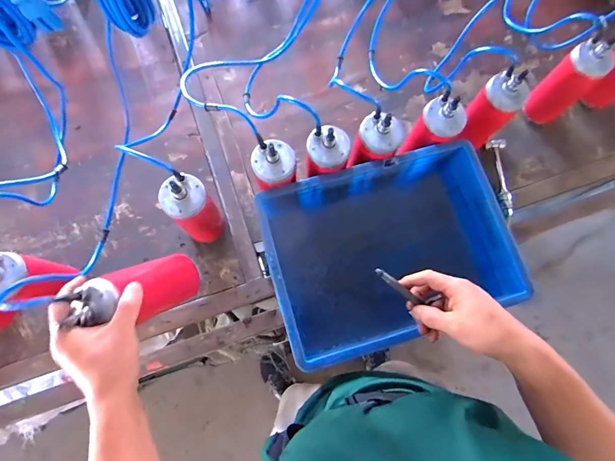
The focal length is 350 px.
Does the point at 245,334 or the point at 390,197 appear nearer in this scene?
the point at 245,334

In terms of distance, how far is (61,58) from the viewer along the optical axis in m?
0.836

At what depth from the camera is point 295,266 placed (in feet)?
2.416

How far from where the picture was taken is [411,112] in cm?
83.7

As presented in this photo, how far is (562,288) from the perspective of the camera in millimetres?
1536

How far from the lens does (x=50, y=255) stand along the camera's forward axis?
2.296ft

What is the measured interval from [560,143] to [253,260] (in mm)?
731

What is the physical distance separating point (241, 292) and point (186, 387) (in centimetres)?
86.6

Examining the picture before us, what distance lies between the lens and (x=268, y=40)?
2.688 feet

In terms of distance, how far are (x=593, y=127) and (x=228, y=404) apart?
143.8cm

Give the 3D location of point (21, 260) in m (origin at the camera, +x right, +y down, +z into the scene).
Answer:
(-0.439, 0.047, 0.538)

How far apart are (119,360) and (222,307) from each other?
0.287 meters

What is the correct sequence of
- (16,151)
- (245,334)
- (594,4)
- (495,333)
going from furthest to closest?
(594,4) > (16,151) > (245,334) > (495,333)

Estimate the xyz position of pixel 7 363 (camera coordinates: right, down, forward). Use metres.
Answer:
(-0.545, 0.241, 0.637)

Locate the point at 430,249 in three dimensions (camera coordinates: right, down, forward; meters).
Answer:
(0.272, 0.043, 0.773)

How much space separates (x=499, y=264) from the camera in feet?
2.026

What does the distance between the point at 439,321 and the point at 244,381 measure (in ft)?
3.826

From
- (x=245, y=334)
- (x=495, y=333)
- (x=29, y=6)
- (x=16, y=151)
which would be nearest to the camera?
(x=29, y=6)

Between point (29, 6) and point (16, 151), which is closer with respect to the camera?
point (29, 6)

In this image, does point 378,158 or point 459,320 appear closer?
point 459,320

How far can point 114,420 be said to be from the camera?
1.237 ft

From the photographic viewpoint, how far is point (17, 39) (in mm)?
439

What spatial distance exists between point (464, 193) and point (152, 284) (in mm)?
574
